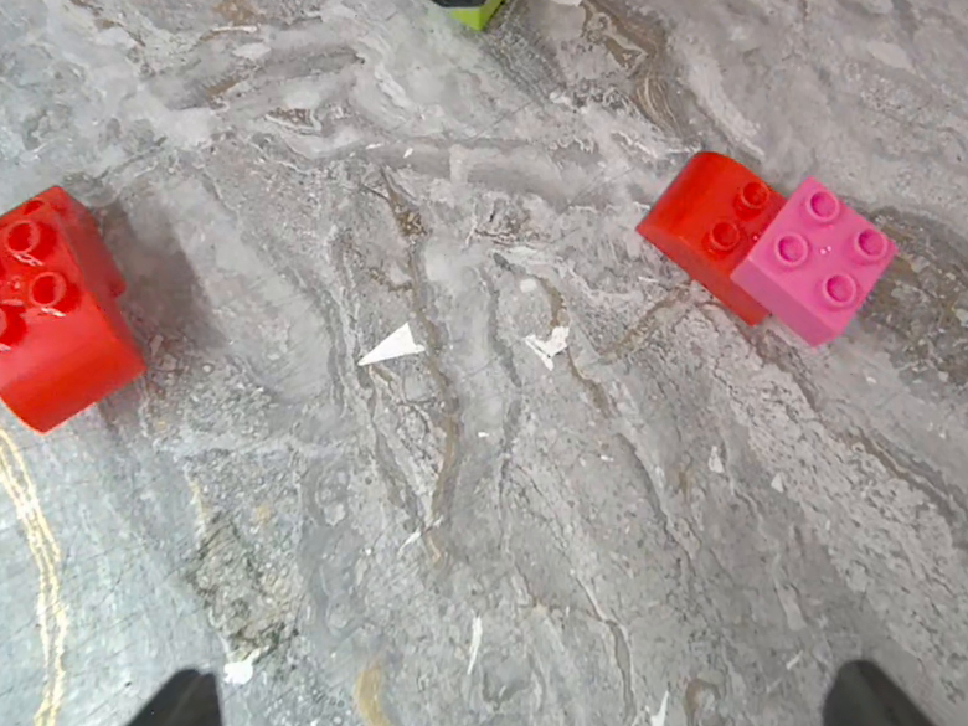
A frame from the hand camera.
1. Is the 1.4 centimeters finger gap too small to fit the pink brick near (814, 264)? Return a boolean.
true
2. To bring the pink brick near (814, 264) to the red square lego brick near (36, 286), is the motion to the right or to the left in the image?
left
